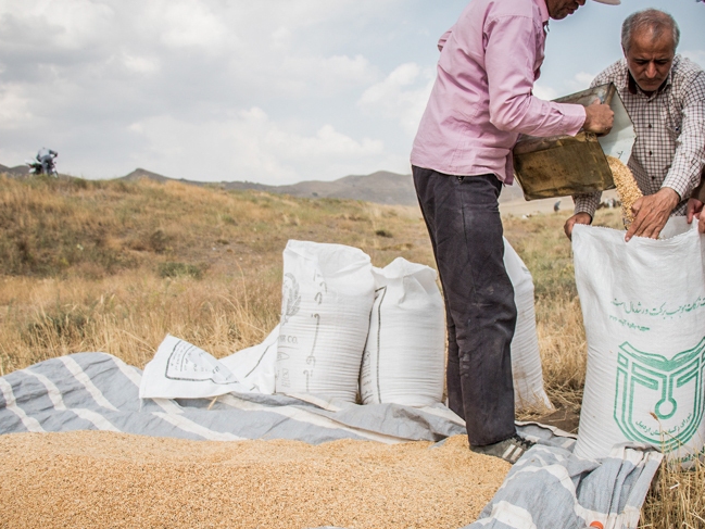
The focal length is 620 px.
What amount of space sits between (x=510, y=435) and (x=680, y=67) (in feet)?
4.57

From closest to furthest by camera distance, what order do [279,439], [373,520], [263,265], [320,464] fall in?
[373,520], [320,464], [279,439], [263,265]

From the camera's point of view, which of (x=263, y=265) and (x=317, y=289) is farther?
(x=263, y=265)

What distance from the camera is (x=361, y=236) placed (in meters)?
14.4

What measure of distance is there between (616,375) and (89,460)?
1.69 meters

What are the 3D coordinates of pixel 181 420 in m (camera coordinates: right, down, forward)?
(-0.74, 0.67, 2.73)

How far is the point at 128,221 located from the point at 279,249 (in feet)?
12.9

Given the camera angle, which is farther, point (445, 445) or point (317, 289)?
point (317, 289)

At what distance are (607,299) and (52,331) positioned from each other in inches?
133

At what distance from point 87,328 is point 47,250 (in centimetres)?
815

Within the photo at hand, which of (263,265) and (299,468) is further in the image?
(263,265)

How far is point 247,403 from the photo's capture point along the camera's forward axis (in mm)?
2890

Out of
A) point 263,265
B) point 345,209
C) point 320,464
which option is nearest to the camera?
point 320,464

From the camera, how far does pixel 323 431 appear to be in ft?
8.48

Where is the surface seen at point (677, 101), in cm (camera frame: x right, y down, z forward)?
(112, -56, 211)

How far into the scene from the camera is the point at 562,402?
2.94 meters

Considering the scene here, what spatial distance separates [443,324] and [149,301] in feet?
9.21

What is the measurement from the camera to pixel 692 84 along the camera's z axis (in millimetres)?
2036

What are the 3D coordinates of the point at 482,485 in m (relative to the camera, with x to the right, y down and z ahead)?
(0.40, 0.68, 1.93)

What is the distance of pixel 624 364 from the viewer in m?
2.02

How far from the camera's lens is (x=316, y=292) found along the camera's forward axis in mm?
2862

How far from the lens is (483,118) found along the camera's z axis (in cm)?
208

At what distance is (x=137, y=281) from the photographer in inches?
293
